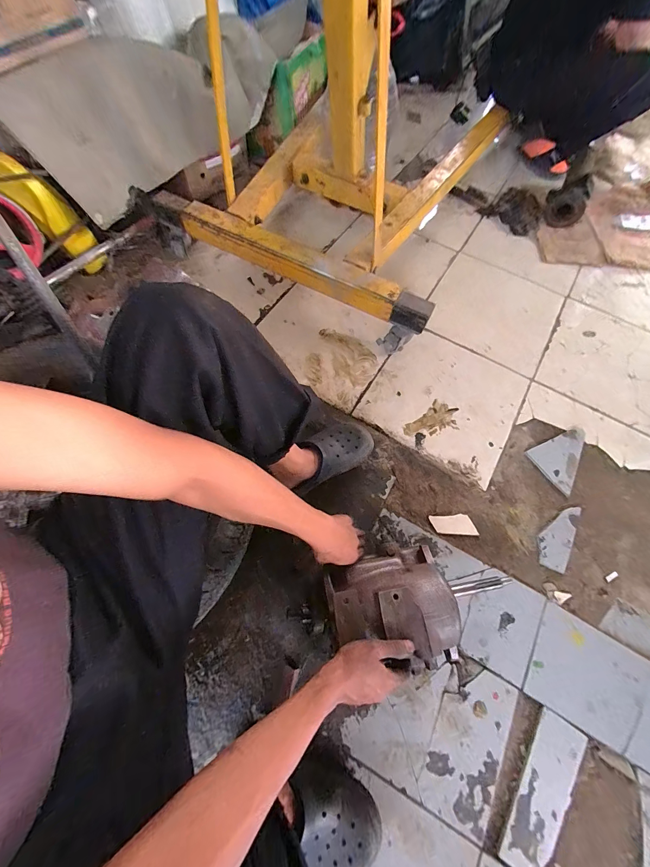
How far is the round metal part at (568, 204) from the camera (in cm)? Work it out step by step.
Endpoints: (586, 173), (565, 228)
Actual size ≈ 22.3 cm
Apparent size = √((586 − 565)² + (228 − 173)²) = 59 px
Focal length ≈ 310 px
Depth = focal length × actual size ÷ apparent size = 310 × 22.3 ÷ 59 = 117.2 cm
